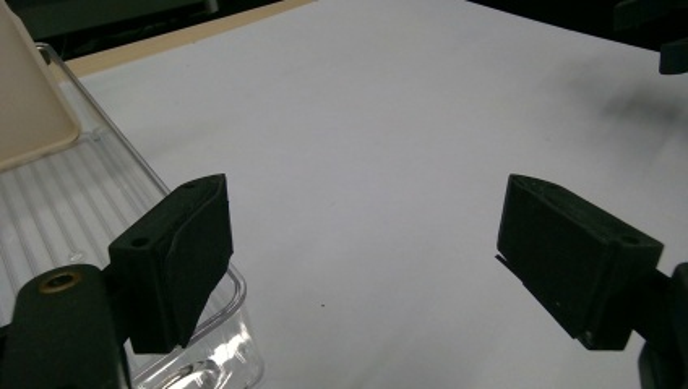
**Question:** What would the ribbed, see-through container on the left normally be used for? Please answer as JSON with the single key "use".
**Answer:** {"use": "holding or organizing items"}

**Question:** Identify whichever of pixel 130,273 and the tray located at 73,211 lies farther from the camera.
**Answer:** the tray located at 73,211

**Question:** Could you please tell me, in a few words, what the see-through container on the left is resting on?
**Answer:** A white work surface

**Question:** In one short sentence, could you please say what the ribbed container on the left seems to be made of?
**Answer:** It seems to be made of clear plastic.

**Question:** Estimate depth: the spot located at 28,104. Give it in mm.
**Answer:** 246mm

**Question:** camera to pixel 443,268 distance pls
Give it in mm.
**Answer:** 211mm

**Question:** Distance of the tray located at 73,211 relative to the spot located at 28,104 in mm?
**Answer:** 90mm

